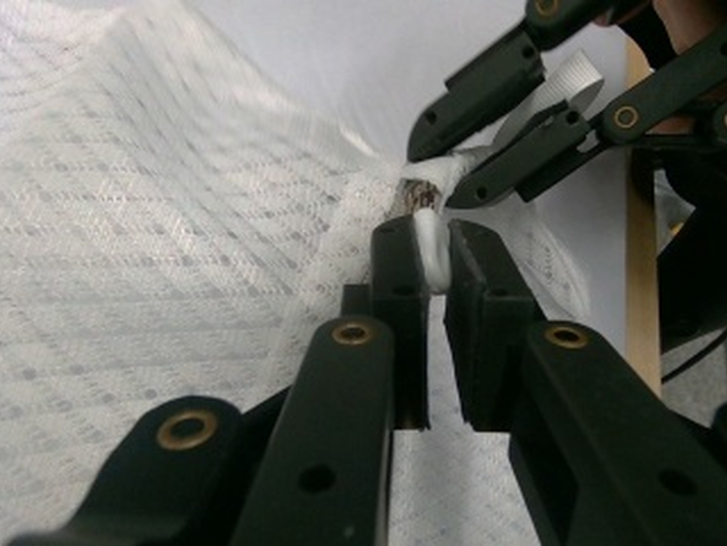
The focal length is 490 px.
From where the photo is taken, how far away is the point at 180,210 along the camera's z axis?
0.457 feet

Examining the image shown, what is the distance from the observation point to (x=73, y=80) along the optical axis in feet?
0.477

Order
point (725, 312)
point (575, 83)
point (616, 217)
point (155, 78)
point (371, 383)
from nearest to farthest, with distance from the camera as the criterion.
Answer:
point (371, 383) < point (575, 83) < point (155, 78) < point (616, 217) < point (725, 312)

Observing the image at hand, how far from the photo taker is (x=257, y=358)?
128mm

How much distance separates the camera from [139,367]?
120 mm

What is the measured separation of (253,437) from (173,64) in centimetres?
13.5

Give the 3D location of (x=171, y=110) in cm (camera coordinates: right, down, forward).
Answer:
(-5.7, -4.8, 15.1)

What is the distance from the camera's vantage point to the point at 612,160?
0.208 m

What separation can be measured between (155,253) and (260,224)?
0.029 metres

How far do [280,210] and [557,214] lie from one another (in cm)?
10.6

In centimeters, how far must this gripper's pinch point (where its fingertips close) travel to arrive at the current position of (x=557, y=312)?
6.7

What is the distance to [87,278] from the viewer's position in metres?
0.125

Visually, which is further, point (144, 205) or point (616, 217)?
point (616, 217)

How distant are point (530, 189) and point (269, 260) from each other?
0.076 m

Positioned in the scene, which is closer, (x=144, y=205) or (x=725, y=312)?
(x=144, y=205)

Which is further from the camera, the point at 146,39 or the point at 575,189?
the point at 575,189

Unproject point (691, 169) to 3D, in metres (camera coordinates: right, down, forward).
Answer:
(0.130, -0.041, 0.186)

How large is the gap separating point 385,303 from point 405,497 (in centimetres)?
6.7

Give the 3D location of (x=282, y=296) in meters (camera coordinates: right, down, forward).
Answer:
(-0.022, 0.007, 0.137)

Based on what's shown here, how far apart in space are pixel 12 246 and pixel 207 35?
0.089 m

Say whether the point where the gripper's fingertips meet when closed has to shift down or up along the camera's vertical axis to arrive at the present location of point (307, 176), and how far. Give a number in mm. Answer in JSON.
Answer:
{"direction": "up", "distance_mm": 32}

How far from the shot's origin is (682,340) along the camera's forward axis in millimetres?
319

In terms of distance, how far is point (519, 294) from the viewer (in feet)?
0.243

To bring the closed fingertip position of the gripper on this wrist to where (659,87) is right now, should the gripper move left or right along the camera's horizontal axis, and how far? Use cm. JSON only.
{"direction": "right", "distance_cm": 5.7}

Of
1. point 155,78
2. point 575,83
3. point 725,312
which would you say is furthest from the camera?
point 725,312

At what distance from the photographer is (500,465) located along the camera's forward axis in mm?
129

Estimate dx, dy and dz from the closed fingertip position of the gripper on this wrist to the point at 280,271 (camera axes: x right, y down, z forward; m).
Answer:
(-0.041, -0.002, 0.030)
